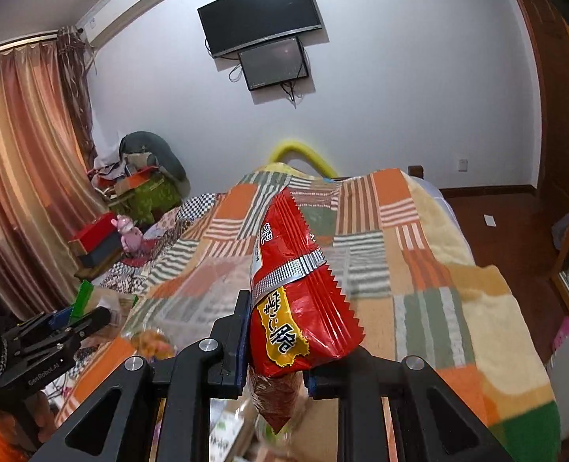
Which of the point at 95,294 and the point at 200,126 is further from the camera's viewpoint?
the point at 200,126

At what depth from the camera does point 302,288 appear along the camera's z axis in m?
0.07

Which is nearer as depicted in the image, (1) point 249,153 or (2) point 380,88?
(2) point 380,88

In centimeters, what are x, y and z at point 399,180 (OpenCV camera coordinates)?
(34.4, -15.3, 66.5)

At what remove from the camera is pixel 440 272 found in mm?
311

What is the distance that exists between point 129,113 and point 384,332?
2203 mm

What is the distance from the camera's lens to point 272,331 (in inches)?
2.81

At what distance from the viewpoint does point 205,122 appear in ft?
5.11

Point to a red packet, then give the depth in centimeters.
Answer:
(297, 294), 7.3 centimeters

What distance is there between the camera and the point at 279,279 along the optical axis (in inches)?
3.17

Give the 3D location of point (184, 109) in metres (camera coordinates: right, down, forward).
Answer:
(-0.712, -0.898, 1.514)

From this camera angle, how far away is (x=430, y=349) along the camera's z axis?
218 millimetres

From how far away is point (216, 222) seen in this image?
0.78m

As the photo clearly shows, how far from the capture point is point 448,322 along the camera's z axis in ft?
0.77

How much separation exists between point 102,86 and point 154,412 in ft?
8.11

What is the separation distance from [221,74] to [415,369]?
5.768 feet

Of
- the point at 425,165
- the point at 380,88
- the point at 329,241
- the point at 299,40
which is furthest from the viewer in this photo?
the point at 425,165

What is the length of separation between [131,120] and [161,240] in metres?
1.31
